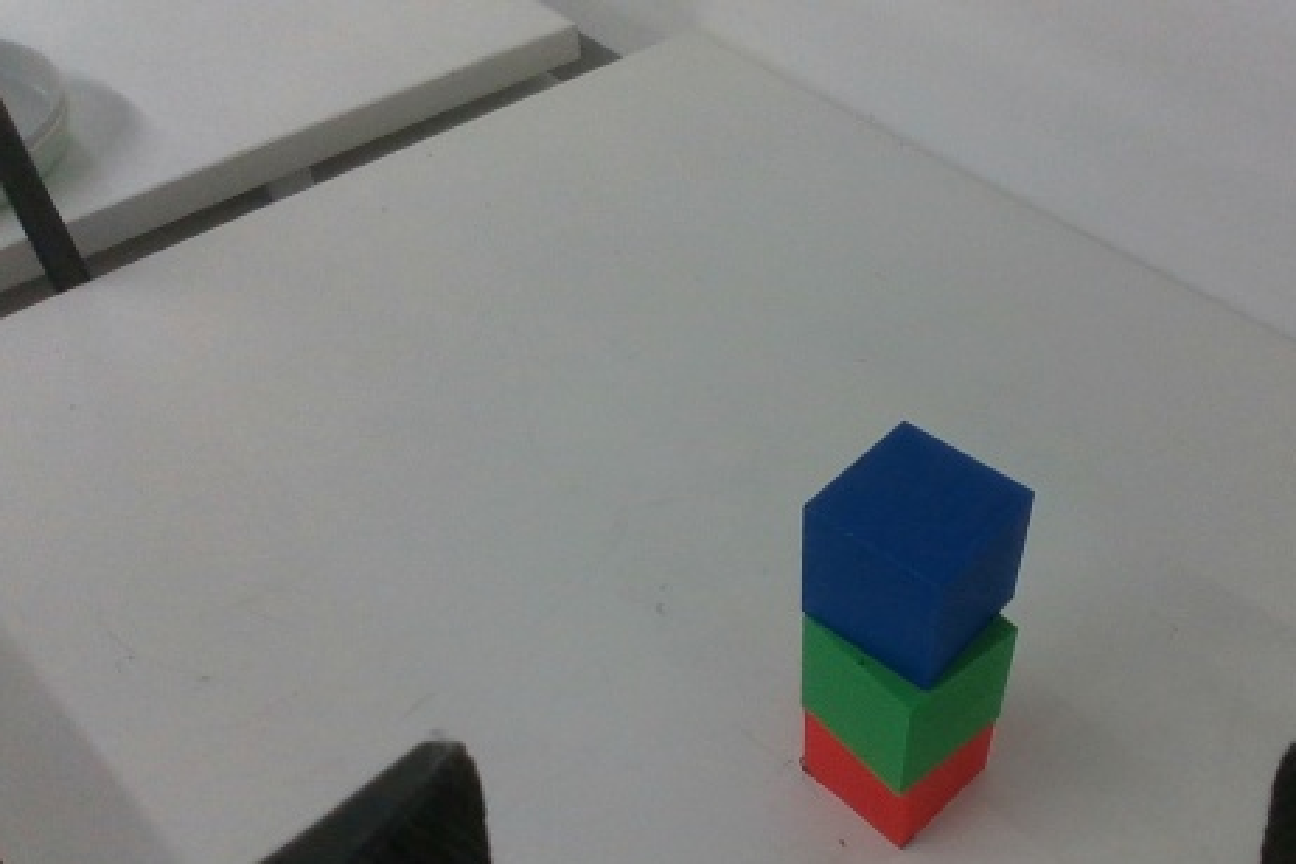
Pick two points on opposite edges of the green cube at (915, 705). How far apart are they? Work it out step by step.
Actual span ≈ 6.7 cm
Endpoints: (806, 705), (1000, 705)
Apparent span = 1000 − 806 = 194 px
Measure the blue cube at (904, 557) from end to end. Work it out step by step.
Actual span ≈ 6.8 cm
Endpoints: (851, 640), (969, 459)
Apparent span = √((969 − 851)² + (640 − 459)²) = 216 px
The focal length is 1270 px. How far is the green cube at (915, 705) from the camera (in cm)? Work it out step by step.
Distance from the camera = focal length × actual span ÷ apparent span = 1270 × 6.7 ÷ 194 = 43.9 cm
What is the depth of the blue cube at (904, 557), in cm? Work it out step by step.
Distance from the camera = focal length × actual span ÷ apparent span = 1270 × 6.8 ÷ 216 = 40.0 cm
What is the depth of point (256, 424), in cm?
60.6
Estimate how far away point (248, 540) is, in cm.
55.8
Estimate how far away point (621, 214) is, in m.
0.725
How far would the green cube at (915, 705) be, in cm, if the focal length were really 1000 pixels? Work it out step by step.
Distance from the camera = focal length × actual span ÷ apparent span = 1000 × 6.7 ÷ 194 = 34.5 cm
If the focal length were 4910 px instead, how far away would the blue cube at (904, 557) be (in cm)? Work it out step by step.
Distance from the camera = focal length × actual span ÷ apparent span = 4910 × 6.8 ÷ 216 = 154.6 cm
